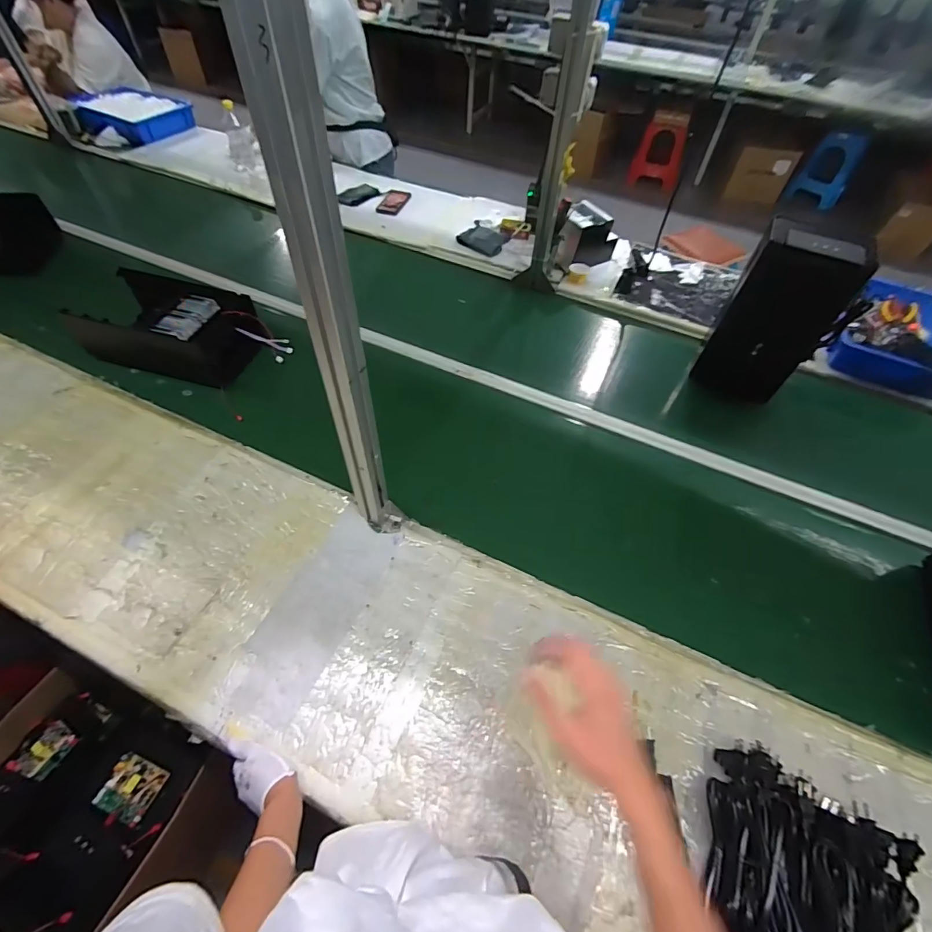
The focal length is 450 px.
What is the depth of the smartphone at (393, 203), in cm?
157.4
